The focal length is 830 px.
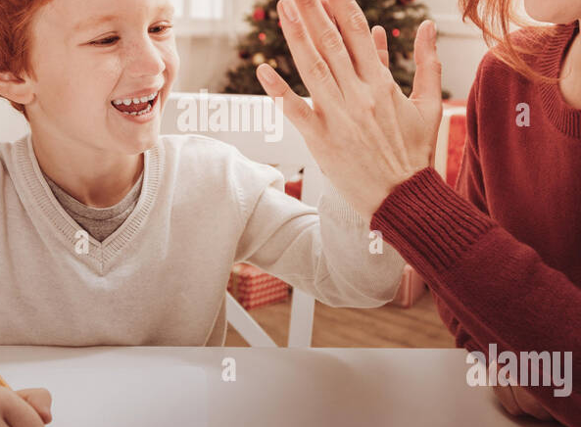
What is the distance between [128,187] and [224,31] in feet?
12.0

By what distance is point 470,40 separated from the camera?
4.66 meters

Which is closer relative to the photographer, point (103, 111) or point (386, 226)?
point (386, 226)

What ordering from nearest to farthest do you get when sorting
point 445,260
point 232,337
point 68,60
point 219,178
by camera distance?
1. point 445,260
2. point 68,60
3. point 219,178
4. point 232,337

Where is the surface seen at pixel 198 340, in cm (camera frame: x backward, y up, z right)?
(-114, -17, -13)

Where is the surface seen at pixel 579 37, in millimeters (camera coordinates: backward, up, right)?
(-1042, 217, 354)

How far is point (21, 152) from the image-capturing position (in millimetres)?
1084

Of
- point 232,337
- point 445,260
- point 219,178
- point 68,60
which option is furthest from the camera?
point 232,337

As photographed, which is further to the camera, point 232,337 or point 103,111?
point 232,337

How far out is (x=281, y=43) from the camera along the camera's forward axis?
4.27 meters

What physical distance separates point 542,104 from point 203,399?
564 millimetres

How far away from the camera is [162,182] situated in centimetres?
113

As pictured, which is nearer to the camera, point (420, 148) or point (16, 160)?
point (420, 148)

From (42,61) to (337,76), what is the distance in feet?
1.35

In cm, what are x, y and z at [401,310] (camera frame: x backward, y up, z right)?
(-366, -42, 47)

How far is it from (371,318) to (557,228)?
2.60 meters

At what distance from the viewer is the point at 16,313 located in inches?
41.0

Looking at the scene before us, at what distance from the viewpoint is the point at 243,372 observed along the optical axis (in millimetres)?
870

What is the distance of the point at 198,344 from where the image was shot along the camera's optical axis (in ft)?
3.77

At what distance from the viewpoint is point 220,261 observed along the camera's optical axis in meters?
1.13

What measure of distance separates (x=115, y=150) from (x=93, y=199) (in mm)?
117

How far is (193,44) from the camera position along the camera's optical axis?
453 centimetres

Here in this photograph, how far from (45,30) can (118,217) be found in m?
0.26
